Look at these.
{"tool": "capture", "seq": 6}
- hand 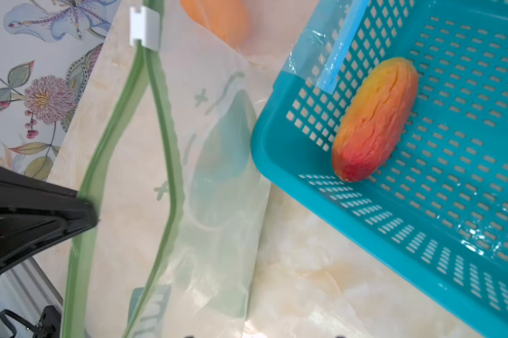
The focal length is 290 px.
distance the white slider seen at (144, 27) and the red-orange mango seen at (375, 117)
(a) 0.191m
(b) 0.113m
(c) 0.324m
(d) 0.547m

(a) 0.191m

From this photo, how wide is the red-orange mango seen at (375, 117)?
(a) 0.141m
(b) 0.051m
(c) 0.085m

(b) 0.051m

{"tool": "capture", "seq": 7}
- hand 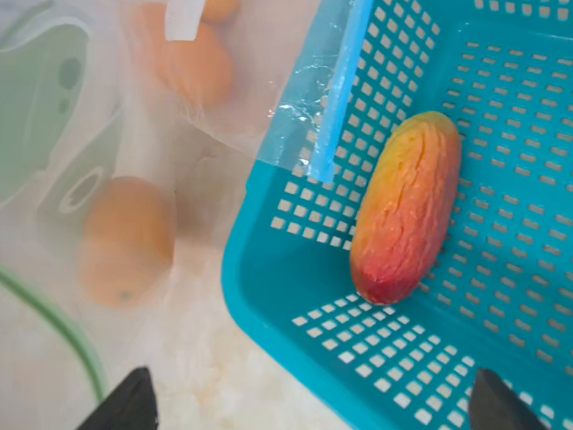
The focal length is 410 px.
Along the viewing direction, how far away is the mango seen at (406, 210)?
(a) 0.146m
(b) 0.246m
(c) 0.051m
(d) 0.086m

(b) 0.246m

